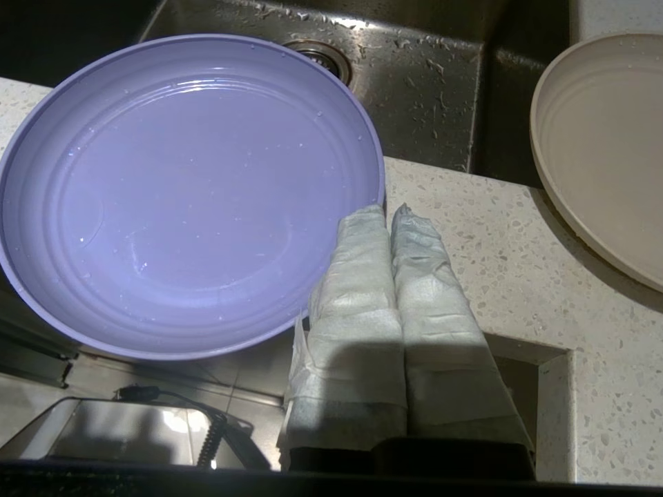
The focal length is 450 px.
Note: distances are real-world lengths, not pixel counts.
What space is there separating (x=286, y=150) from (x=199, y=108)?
0.06 meters

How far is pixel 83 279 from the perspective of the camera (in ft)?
0.77

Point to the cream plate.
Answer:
(659, 159)

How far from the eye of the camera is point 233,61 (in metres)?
0.28

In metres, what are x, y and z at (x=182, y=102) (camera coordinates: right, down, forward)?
(-0.094, -0.093, 0.284)

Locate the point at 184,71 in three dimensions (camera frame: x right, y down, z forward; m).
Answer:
(-0.092, -0.112, 0.282)

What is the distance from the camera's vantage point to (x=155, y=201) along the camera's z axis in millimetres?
264

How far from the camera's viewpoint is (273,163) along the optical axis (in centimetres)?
27.6

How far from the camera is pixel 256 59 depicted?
0.28 metres

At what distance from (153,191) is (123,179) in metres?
0.02

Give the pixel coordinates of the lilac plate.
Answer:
(188, 194)

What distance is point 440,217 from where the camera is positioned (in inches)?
10.29

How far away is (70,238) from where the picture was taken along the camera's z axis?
0.24 metres

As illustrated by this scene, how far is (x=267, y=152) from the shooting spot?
27.8 centimetres

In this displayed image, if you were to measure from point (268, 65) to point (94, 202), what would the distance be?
13.2cm

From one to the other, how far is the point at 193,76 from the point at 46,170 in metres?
0.10
